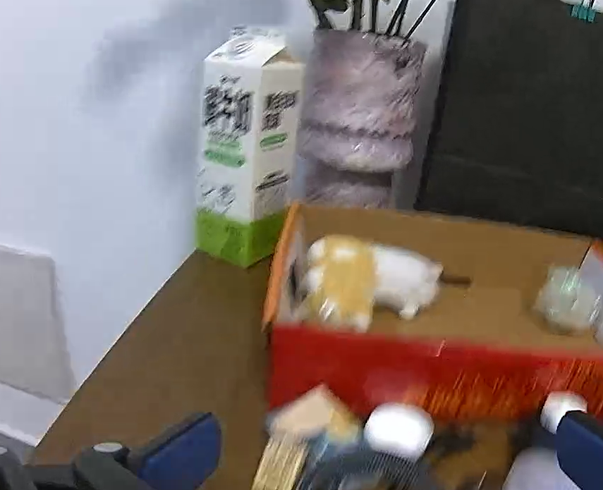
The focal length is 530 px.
Give me the range from the camera to point (474,198). Tell me briefly. -> Depth: 55.2 centimeters.
Give me the range from the camera to point (372,323). Tell me briefly. -> Depth: 45.4 centimeters.
Give me the range from the camera to point (326,355). Tell me briefly. -> Depth: 31.6 centimeters.
